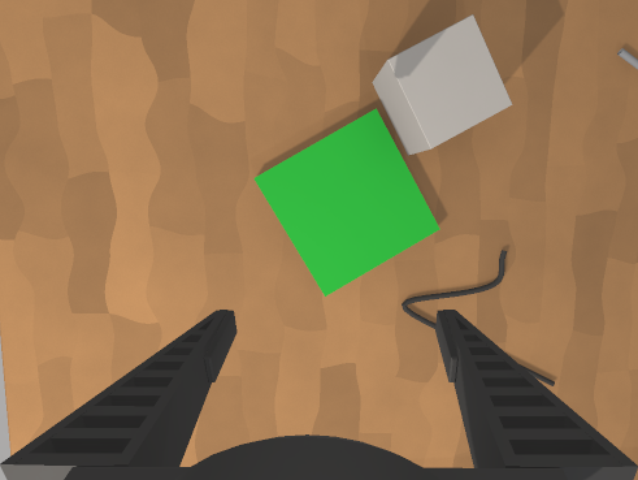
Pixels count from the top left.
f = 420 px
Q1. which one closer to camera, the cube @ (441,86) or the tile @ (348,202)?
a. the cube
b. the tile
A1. a.

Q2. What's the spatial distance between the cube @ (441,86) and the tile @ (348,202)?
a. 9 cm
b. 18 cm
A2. a.

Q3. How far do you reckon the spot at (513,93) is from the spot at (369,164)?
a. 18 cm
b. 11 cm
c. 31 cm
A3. b.

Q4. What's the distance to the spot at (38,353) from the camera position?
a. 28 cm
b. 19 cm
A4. a.

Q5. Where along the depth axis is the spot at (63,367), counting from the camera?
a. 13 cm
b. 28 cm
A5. b.

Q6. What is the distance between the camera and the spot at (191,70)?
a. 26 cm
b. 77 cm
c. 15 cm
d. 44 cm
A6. a.

